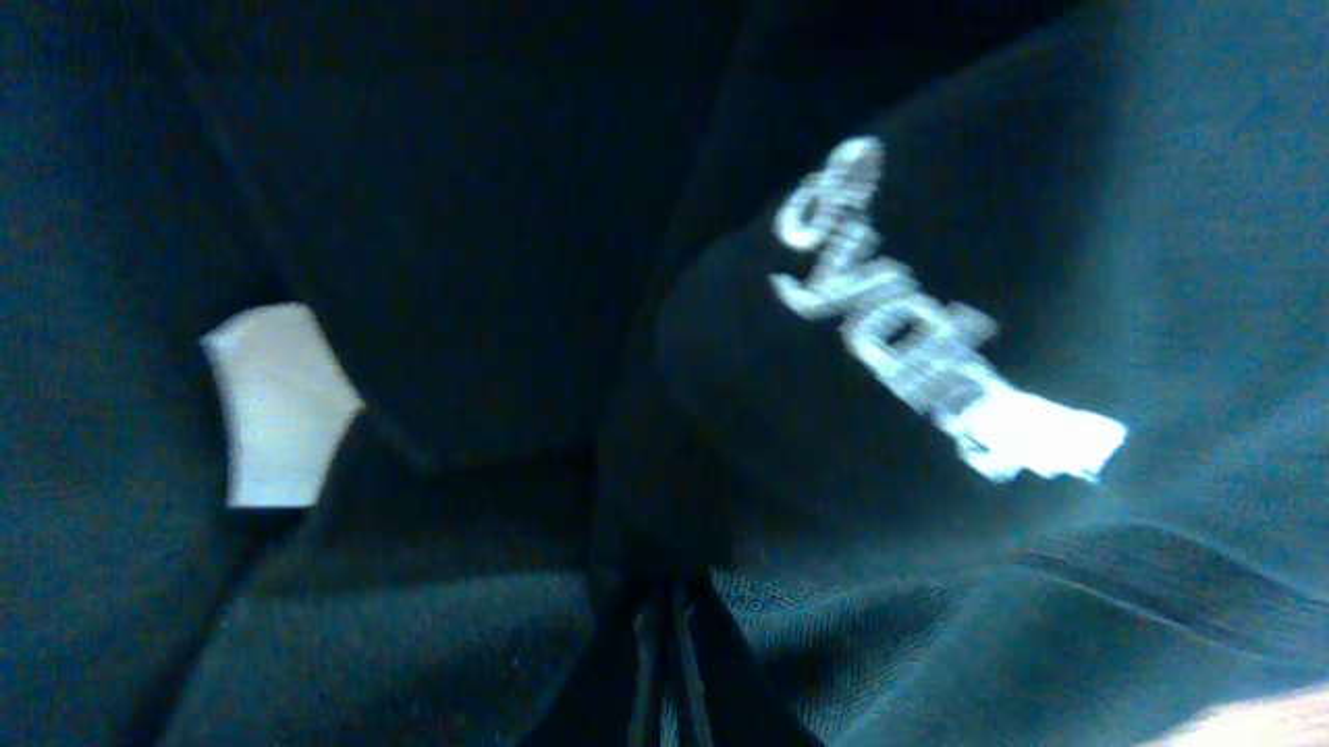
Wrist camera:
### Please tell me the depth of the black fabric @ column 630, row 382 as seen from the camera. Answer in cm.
9.2

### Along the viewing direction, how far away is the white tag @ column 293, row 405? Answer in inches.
3.3

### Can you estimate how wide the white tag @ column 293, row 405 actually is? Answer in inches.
0.6

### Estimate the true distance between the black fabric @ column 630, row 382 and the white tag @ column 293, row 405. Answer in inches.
1.7

